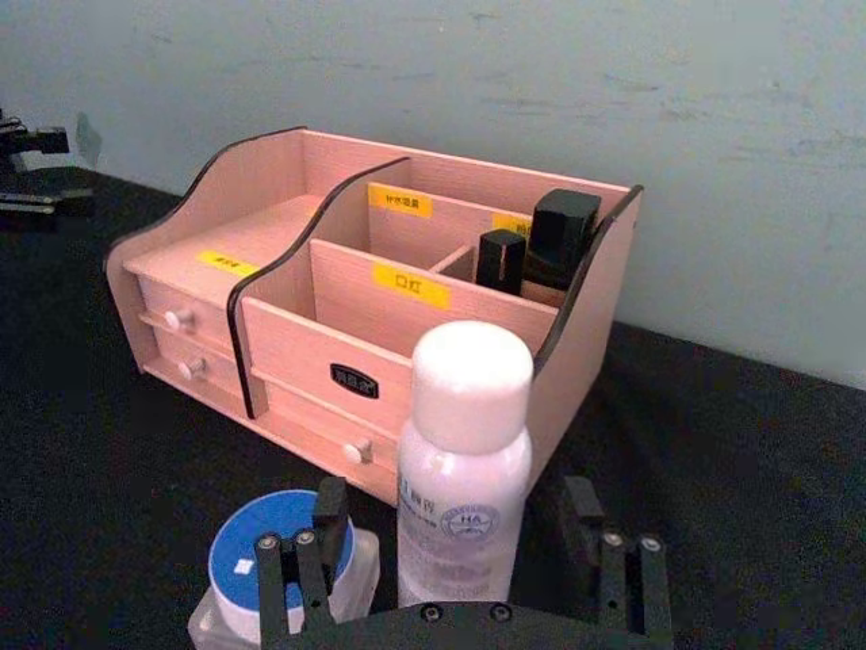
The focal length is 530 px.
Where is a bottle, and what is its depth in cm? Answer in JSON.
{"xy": [464, 454], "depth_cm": 15.4}
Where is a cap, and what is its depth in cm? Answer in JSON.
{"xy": [470, 364], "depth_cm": 14.8}
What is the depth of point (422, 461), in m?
0.16
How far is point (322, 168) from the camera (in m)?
0.44
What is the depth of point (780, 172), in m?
0.36
